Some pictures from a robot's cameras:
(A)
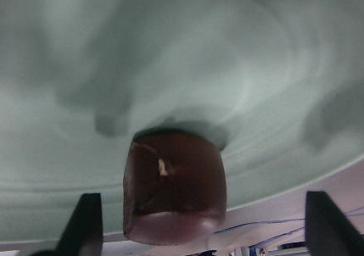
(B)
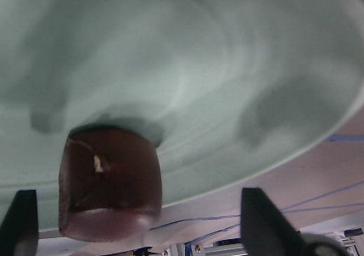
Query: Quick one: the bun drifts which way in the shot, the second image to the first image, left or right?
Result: Right
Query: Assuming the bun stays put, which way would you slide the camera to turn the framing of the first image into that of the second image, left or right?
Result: Right
